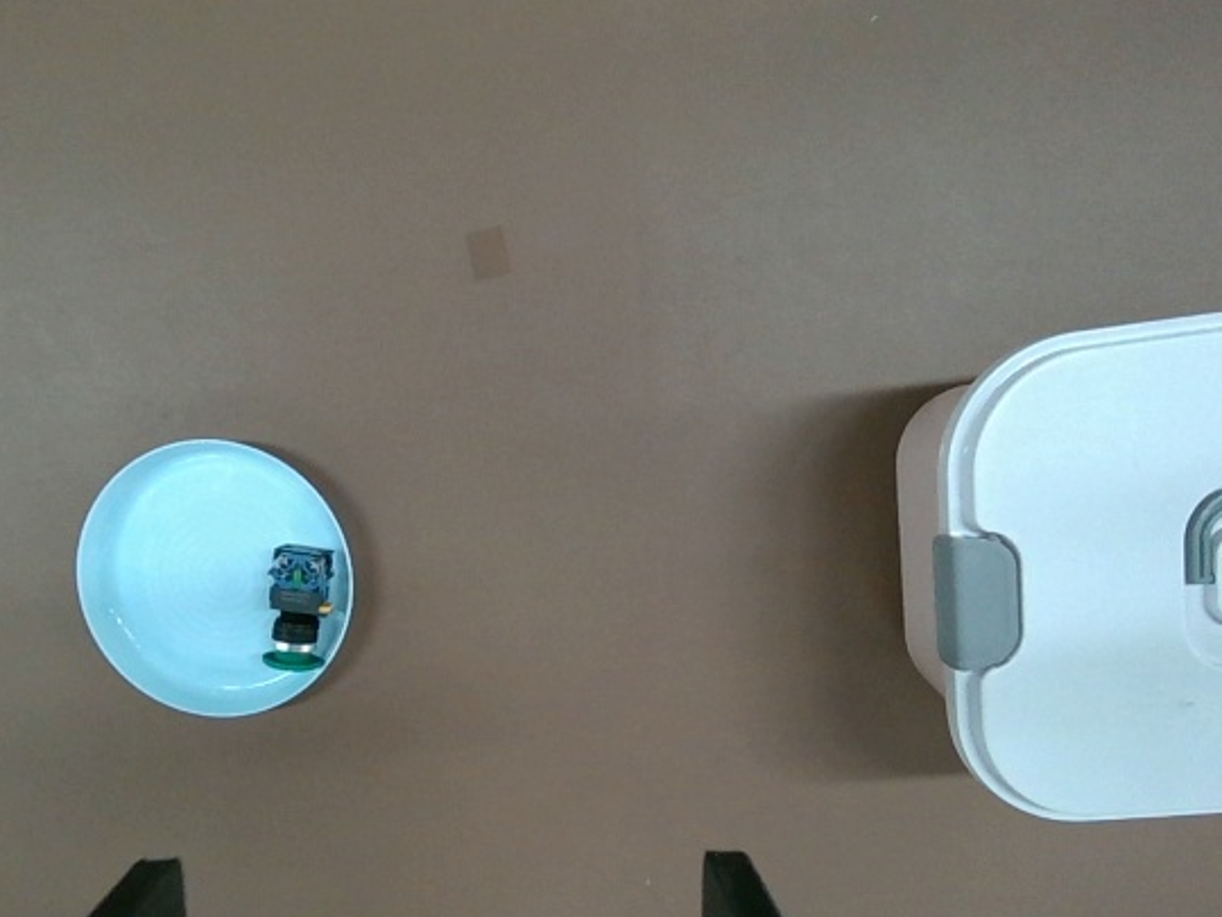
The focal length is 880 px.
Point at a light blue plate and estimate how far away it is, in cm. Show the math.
Pixel: (184, 530)
Edges: (214, 440), (214, 714)
Span in the image = 714 - 440 = 274 px
Real span: about 18.3 cm
Depth = focal length * real span / span in the image = 880 * 18.3 / 274 = 58.8 cm
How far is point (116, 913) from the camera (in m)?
0.13
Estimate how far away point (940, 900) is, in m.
0.59
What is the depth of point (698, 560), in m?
0.57
